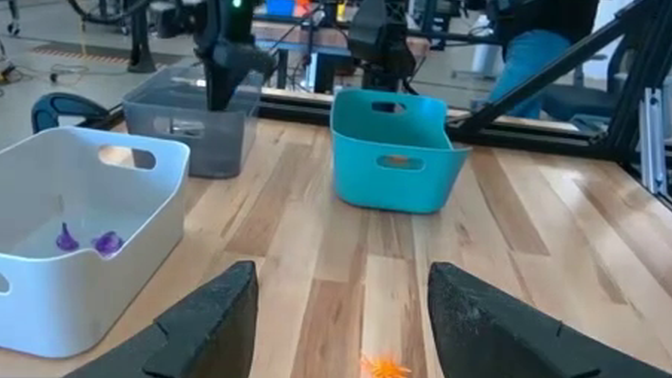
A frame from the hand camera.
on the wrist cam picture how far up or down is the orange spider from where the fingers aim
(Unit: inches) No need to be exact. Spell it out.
down: six inches
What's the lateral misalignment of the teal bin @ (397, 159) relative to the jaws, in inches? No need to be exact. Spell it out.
right: three inches
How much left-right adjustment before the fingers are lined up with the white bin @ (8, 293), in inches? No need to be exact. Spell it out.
left: seven inches
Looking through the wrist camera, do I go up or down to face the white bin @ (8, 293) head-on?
down
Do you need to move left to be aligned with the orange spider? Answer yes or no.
no
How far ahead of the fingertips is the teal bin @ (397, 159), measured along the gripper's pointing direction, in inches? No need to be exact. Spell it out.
fifteen inches
